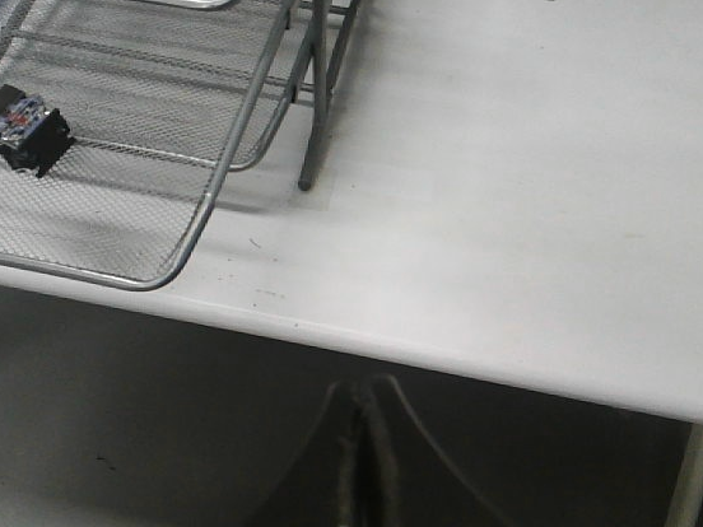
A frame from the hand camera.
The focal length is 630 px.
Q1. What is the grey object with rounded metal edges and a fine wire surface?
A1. It is a metal mesh rack.

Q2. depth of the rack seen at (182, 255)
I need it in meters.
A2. ~0.337m

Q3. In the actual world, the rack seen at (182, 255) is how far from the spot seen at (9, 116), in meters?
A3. ~0.121m

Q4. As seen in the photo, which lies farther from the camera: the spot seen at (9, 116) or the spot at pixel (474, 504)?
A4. the spot seen at (9, 116)

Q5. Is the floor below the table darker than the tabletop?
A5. Yes, it is darker

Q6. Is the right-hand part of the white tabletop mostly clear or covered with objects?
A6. Mostly clear

